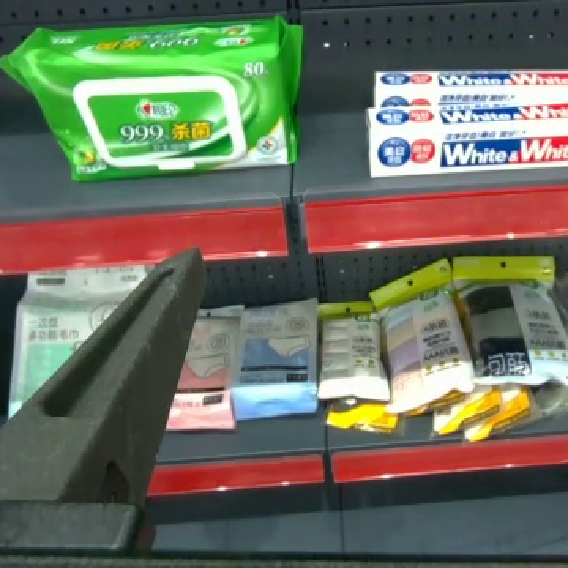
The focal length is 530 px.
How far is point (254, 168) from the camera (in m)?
0.425
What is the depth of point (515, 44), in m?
0.595
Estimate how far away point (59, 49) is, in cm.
36.0
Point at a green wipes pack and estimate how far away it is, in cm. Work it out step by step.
Pixel: (158, 93)
Opposite edges: (40, 106), (296, 92)
Span in the image = √((296 - 40)² + (106 - 92)²) = 256 px
Physical span ≈ 18.1 cm
Distance = focal length · physical span / span in the image = 530 · 18.1 / 256 = 37.5 cm
